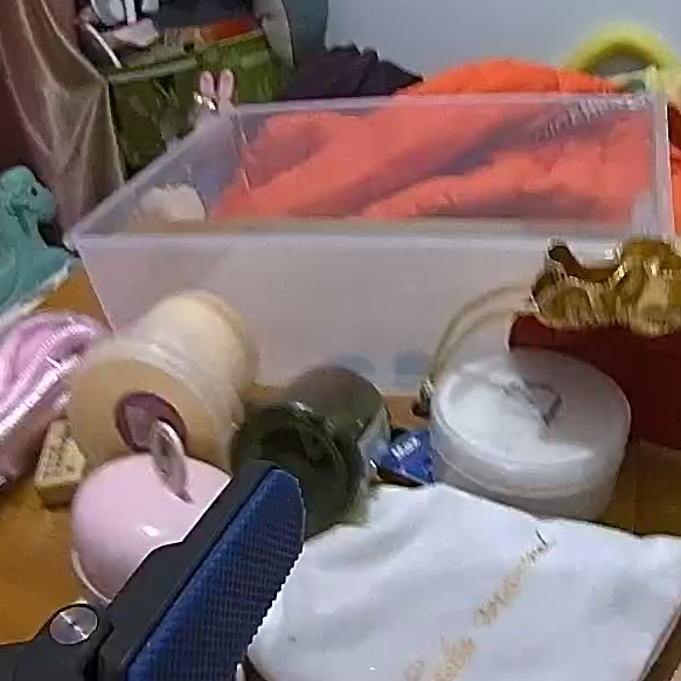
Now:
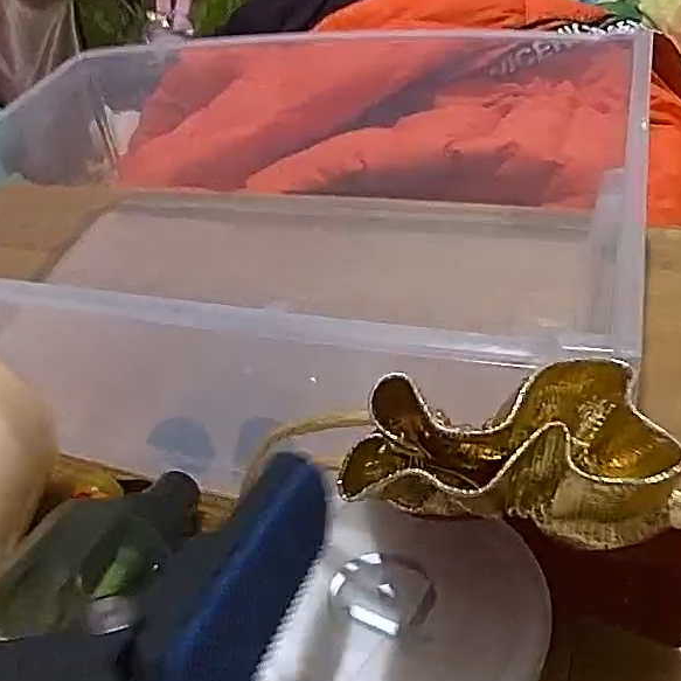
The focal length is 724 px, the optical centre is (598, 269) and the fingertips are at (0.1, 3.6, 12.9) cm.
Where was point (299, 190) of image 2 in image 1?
[403, 217]
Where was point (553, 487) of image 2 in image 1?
[637, 297]
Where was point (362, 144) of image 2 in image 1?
[446, 186]
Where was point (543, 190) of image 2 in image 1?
[590, 213]
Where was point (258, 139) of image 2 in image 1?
[359, 185]
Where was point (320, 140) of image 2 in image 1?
[409, 186]
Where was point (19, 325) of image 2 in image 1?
[222, 272]
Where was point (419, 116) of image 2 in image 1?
[486, 167]
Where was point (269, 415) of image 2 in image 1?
[416, 346]
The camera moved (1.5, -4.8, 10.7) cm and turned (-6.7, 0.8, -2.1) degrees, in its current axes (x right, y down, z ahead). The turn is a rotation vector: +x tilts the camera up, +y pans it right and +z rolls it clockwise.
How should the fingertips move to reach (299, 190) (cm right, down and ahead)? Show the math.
Match in image 1: (403, 217)
Lens distortion: too large to triangulate
Depth by eye ~ 28.9 cm
Right of the camera ~ -12.8 cm
Down from the camera ~ -3.3 cm
Offset = (right, down, depth) - fingertips = (-12.8, -3.3, 28.9) - (0.1, 3.6, 12.9) = (-12.9, -6.9, 16.0) cm
Would the fingertips close on that exact spot? no
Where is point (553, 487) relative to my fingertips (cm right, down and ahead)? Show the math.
Match in image 1: (637, 297)
Lens distortion: small
With the camera's turn undone = (637, 297) rotated by (6.7, -0.8, 2.1) degrees = (627, 213)
Disparity in y = 213 - 487 = -274 px
Pixels from centre = 213 - 269 = -56 px
Depth = (focal length * move down - pixels from centre * move ahead) / disparity = (724 * (-4.8) - (-56) * 10.7) / (-274) = (-3475.2 - (-599.2)) / (-274) = -2876 / (-274) = 10.5 cm
Right of the camera = (x - centre x) * depth / focal length = (553 - 598) * 10.5 / 724 = -0.7 cm
Down from the camera = (y - centre y) * depth / focal length = (487 - 269) * 10.5 / 724 = 3.2 cm
Offset = (right, down, depth) - fingertips = (-0.7, 3.2, 10.5) - (0.1, 3.6, 12.9) = (-0.8, -0.4, -2.4) cm
Would the fingertips close on that exact spot? yes
